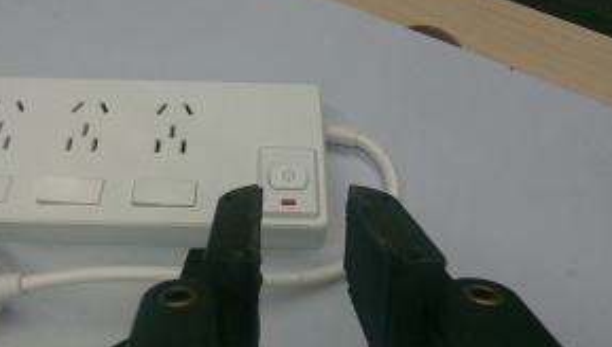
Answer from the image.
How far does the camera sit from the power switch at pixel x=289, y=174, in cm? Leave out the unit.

22.3

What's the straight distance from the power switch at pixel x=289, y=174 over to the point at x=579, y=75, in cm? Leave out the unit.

24.0

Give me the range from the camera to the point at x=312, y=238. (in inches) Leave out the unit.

8.6

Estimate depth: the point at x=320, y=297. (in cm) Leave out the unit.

21.9

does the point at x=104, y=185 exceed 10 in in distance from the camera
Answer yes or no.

no

